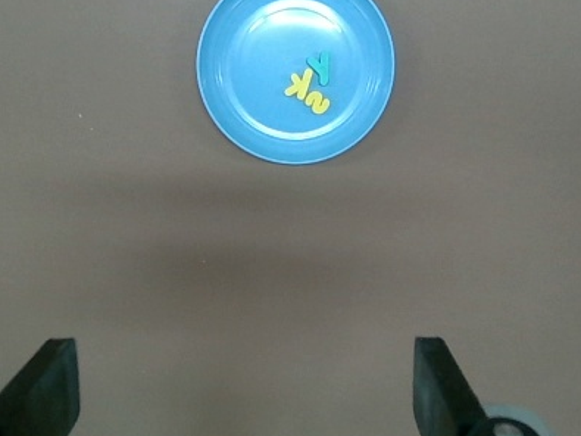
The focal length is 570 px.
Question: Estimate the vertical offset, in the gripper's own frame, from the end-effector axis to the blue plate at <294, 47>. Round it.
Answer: 11cm up

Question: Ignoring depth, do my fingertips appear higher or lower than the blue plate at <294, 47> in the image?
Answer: lower

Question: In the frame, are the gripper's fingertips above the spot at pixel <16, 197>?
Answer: no

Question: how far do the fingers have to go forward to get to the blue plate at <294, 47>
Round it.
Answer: approximately 43cm

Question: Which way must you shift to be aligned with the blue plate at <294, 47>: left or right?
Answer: right

